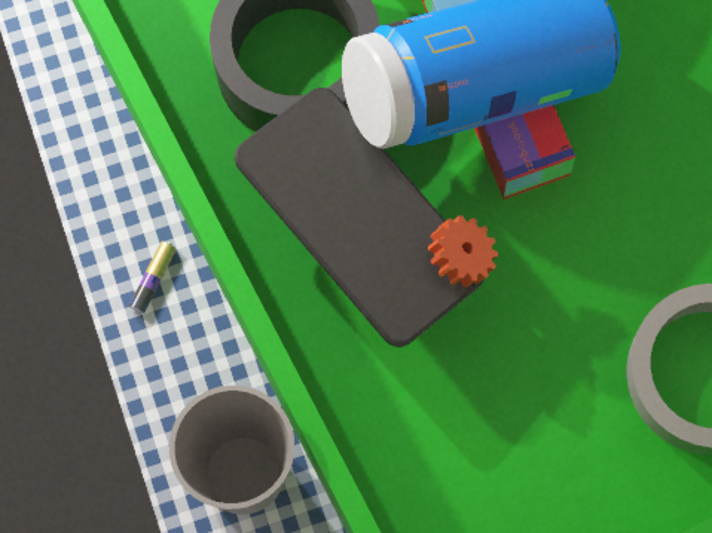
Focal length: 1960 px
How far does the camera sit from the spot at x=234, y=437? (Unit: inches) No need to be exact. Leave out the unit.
45
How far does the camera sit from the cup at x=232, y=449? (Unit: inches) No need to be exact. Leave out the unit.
45
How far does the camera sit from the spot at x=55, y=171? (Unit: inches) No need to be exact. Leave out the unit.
47
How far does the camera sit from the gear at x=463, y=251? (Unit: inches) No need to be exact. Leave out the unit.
44
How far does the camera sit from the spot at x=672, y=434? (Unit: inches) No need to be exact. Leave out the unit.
44
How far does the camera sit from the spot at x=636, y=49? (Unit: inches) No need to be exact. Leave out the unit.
48
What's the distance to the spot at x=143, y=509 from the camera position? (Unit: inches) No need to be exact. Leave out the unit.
75
